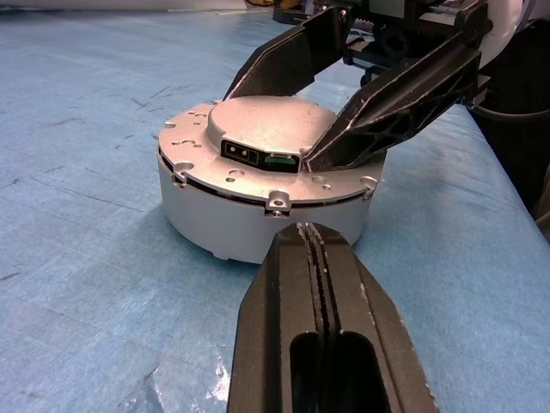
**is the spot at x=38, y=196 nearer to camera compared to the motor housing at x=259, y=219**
no

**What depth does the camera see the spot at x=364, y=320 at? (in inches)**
approx. 2.4 in

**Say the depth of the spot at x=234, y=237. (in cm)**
approx. 11.6 cm

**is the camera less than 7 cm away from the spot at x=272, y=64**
no

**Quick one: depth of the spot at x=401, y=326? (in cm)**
approx. 6.1 cm

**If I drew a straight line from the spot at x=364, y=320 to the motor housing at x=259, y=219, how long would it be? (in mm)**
approx. 56 mm

